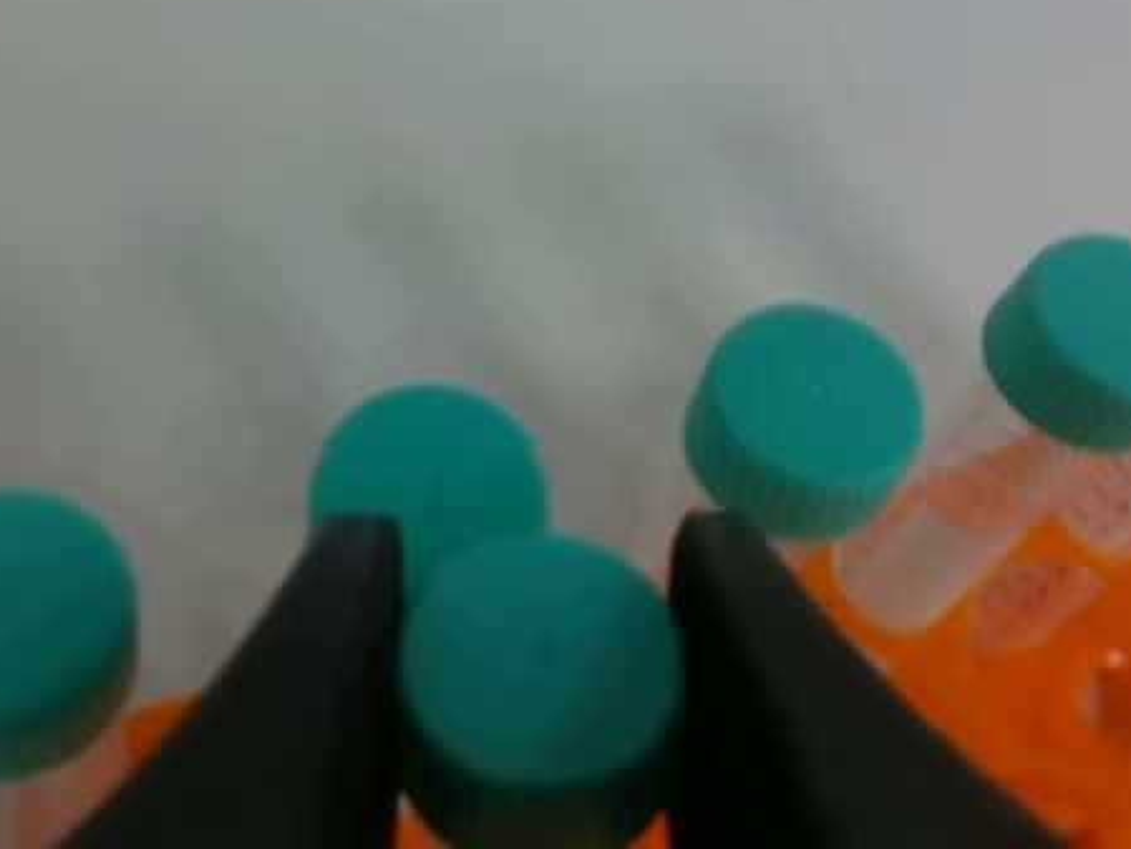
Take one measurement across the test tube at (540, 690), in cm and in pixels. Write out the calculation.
True size ~ 1.9 cm
Edges: (401, 690), (681, 690)
Size in the image = 681 - 401 = 280 px
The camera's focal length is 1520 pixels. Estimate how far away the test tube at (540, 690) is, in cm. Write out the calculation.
Depth = focal length * true size / size in the image = 1520 * 1.9 / 280 = 10.3 cm
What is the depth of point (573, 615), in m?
0.107
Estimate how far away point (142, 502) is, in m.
0.235
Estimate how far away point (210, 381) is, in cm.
25.2
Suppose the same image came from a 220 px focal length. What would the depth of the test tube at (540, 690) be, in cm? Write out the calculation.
Depth = focal length * true size / size in the image = 220 * 1.9 / 280 = 1.5 cm
